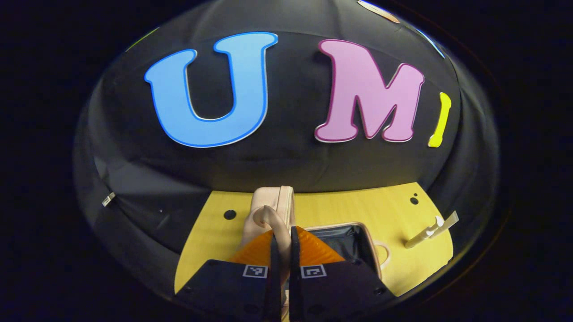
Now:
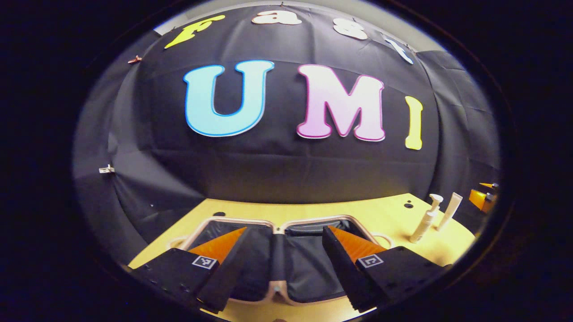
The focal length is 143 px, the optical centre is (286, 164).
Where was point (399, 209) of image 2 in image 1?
[405, 205]
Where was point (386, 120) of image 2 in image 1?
[417, 119]
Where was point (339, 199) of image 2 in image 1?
[349, 190]
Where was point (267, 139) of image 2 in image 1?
[275, 144]
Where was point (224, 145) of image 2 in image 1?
[220, 153]
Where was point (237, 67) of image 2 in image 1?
[217, 46]
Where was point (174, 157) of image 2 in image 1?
[168, 166]
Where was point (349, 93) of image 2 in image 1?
[387, 85]
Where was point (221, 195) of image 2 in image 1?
[227, 188]
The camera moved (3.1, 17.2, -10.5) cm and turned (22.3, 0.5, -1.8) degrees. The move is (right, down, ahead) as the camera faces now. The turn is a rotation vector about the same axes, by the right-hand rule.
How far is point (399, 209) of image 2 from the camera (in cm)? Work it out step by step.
In image 1: (405, 205)
Lens distortion: too large to triangulate
Depth by eye: about 48.5 cm
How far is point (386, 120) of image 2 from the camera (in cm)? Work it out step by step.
In image 1: (417, 119)
Lens distortion: too large to triangulate
Depth by eye: about 45.5 cm
